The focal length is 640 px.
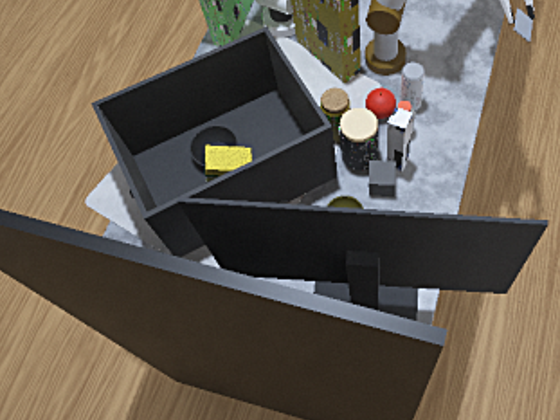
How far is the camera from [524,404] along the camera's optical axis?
202.0cm

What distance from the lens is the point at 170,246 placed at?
1376mm

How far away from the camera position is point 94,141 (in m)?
2.671

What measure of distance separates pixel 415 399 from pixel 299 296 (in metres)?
0.463

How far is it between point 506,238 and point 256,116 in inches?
30.58

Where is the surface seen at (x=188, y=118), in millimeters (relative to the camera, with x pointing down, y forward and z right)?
(-217, 1532, -212)

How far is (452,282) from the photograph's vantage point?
1185 millimetres

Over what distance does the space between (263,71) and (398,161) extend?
38.7cm

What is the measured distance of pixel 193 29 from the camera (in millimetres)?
2857

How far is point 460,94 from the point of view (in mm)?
1523

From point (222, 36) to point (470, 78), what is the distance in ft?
2.094

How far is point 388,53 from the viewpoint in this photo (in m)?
1.525

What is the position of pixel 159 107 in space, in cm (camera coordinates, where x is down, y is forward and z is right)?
(-22.9, 145.7, -26.4)

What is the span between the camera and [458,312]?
217.5cm
